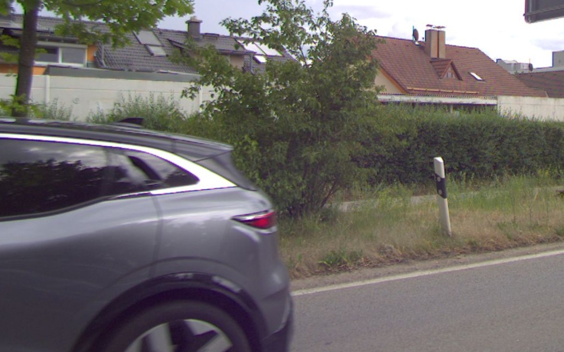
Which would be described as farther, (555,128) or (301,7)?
(555,128)

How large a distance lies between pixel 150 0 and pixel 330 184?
5485mm

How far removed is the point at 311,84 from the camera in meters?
7.71

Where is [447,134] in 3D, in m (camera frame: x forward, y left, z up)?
(15.20, -4.47, 1.04)

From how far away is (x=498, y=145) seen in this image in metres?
16.0

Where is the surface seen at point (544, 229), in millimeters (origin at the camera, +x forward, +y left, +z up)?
(7267, -3409, -698)

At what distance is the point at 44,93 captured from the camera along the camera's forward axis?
40.2 ft

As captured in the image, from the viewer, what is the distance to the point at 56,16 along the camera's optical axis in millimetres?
7963

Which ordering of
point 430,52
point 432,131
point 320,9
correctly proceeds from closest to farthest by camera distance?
point 320,9 → point 432,131 → point 430,52

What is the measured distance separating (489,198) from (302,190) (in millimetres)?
8550

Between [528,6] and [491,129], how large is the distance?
12.9 ft

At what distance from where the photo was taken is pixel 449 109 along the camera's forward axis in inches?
613

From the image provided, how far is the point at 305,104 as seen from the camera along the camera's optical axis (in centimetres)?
800

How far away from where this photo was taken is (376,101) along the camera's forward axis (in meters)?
9.18

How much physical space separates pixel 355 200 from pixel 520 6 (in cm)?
1202

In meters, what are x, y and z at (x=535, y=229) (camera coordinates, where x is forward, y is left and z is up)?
(7.30, -3.31, -0.69)

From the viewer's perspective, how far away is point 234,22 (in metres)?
7.70

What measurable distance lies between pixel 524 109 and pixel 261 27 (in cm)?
1246

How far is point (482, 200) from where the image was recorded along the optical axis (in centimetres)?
1076

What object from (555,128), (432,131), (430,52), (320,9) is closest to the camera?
(320,9)

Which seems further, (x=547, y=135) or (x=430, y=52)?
(x=430, y=52)

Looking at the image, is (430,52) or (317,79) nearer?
(317,79)

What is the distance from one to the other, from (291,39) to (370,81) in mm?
1794
